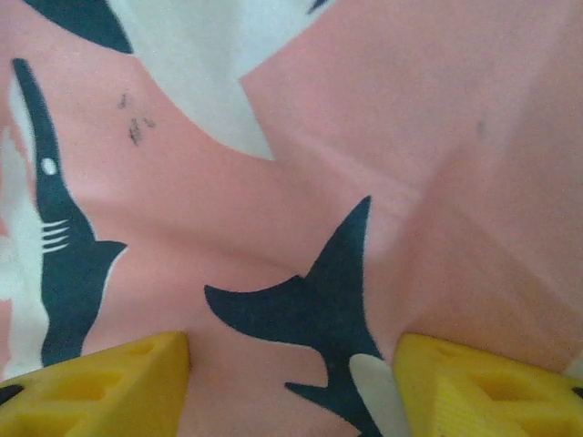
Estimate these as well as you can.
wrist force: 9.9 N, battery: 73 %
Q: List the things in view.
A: Pink shark-print cloth, two yellow gripper fingers
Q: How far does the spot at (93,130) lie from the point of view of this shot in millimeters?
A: 90 millimeters.
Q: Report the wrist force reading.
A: 9.9 N
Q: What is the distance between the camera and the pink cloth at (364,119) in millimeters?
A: 74 millimeters.
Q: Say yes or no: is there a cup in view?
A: No, there isn't.
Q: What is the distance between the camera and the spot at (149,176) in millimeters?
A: 90 millimeters.
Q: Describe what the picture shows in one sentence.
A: Two yellow gripper fingers are over a pink surface, which looks like cloth, printed with dark and white sharks.
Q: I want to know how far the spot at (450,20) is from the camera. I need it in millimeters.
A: 64 millimeters.
